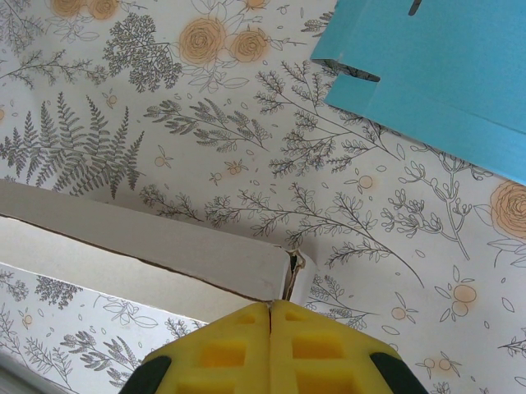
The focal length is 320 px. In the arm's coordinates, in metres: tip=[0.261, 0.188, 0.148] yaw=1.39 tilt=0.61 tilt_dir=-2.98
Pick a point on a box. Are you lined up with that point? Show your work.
Box: at (140, 247)
Going straight down, the gripper lands at: (311, 273)
Offset right in the picture ≈ -0.058 m
Offset up in the picture ≈ 0.021 m
Picture right, in the arm's axes = (cos(yaw), sin(yaw)) = (cos(1.39), sin(1.39)) = (0.180, 0.984)
Picture up, in the arm's axes = (-sin(yaw), cos(yaw)) = (-0.984, 0.180)
Move = offset right · picture right + offset up · picture up = -0.058 · (0.180, 0.984) + 0.021 · (-0.984, 0.180) = (-0.031, -0.053) m
Target = tip + move = (0.261, 0.188) + (-0.031, -0.053) = (0.230, 0.135) m
Distance to move = √((-0.031)² + (-0.053)²) = 0.061 m
Lined up (within 0.02 m)? 0.061 ≥ 0.02, so no
